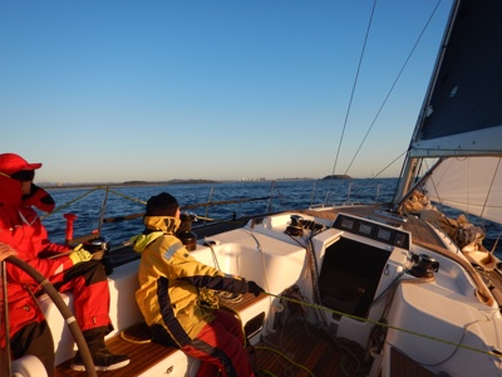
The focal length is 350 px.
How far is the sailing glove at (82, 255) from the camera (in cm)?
160.0
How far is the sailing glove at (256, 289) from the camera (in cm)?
215.0
